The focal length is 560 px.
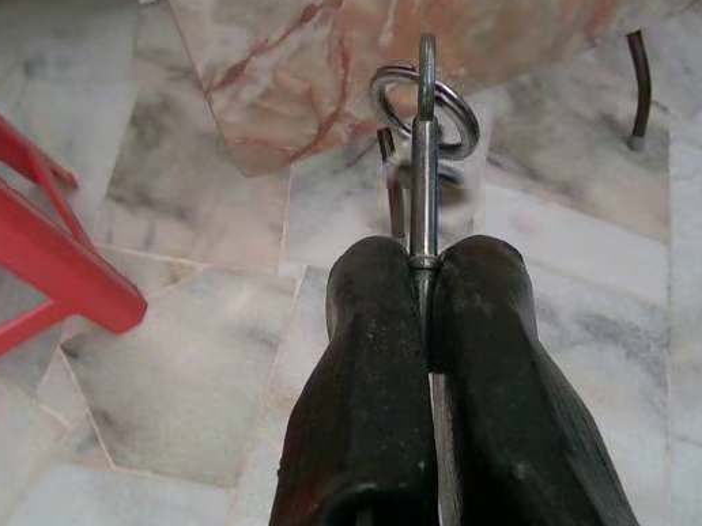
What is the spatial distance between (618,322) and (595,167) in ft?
0.94

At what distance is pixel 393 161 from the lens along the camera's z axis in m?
0.80

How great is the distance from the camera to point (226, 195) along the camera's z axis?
95.4 cm

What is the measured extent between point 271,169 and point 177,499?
0.45 meters

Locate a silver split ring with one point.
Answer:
(457,102)

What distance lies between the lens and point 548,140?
966 millimetres

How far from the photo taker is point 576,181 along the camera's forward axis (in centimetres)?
92.5

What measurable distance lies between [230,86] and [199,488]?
1.710 feet

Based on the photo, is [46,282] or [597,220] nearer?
[46,282]

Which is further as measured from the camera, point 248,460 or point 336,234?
point 336,234

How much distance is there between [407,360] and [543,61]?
75.7 centimetres

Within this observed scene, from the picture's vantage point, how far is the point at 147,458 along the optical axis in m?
0.77

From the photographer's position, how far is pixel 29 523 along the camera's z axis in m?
0.74

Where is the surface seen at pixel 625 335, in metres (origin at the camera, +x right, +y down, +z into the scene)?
(0.410, 0.108, 0.800)

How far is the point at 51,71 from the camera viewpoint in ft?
3.66

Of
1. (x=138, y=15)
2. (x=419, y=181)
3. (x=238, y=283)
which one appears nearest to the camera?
(x=419, y=181)

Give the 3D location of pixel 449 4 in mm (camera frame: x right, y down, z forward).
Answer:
(106, -277, 578)

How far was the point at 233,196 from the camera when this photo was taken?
0.95 meters
